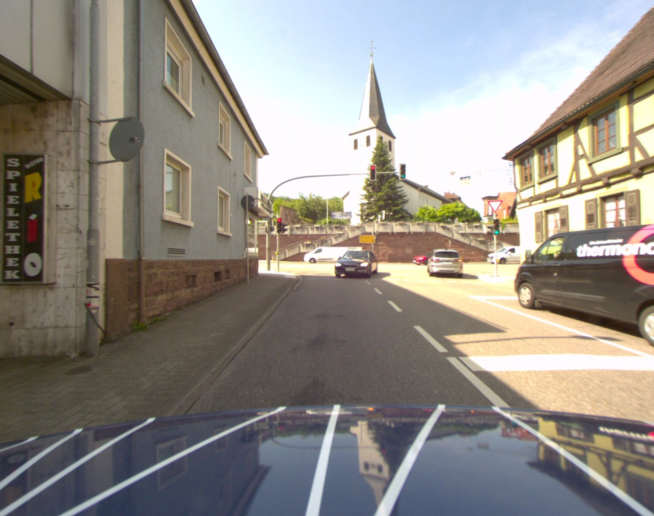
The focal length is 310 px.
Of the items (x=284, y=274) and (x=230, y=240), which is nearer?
(x=230, y=240)

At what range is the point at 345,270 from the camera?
16.5 m

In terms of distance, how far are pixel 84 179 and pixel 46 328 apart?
2.04 m

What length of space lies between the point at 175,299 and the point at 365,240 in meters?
34.2

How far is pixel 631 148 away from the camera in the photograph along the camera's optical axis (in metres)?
8.91

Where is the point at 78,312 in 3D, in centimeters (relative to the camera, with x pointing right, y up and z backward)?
(-320, -69, -411)

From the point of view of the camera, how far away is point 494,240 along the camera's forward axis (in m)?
42.5

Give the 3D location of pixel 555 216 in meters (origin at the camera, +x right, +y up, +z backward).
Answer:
(9.73, 1.79, -12.81)

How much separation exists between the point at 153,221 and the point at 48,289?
3.08 m

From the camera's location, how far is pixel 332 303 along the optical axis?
9274 mm

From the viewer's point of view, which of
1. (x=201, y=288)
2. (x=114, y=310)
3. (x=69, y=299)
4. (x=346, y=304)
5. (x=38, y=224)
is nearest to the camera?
(x=38, y=224)

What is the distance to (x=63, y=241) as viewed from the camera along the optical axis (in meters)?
3.95

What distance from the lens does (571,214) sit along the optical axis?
1154cm

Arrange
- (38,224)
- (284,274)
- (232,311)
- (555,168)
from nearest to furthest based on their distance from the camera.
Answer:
(38,224) → (232,311) → (555,168) → (284,274)

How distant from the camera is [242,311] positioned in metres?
7.63

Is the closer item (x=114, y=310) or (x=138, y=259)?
(x=114, y=310)

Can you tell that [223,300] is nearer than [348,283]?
Yes

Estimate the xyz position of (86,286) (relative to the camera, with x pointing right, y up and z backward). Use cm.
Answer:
(-322, -38, -426)

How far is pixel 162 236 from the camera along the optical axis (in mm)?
6410

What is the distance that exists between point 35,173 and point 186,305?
14.1ft

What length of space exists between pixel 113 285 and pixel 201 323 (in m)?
2.01

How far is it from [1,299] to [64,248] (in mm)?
799

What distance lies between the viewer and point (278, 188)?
19.7 m
